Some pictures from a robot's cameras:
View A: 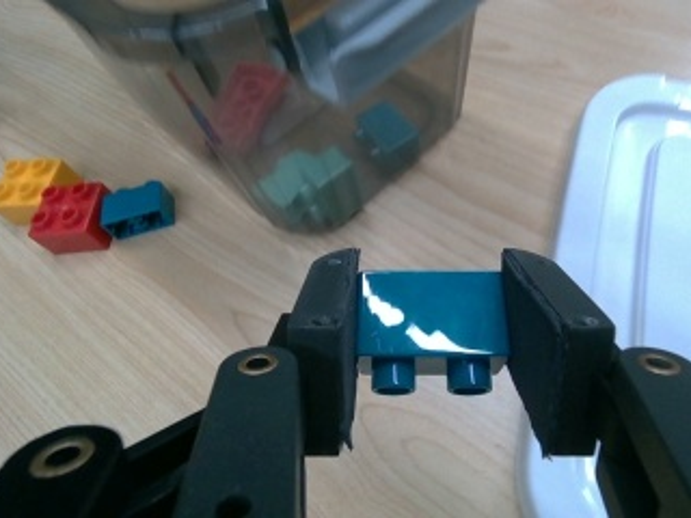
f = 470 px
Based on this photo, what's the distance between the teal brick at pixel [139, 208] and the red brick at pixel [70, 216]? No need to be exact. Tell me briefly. 34 mm or so.
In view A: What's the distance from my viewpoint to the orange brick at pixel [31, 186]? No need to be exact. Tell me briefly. I'd say 245 mm.
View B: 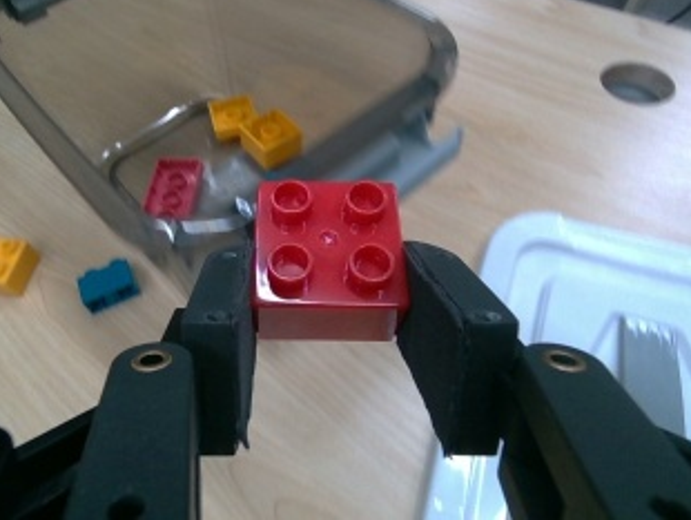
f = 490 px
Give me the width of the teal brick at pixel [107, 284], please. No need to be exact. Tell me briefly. 32 mm, roughly.
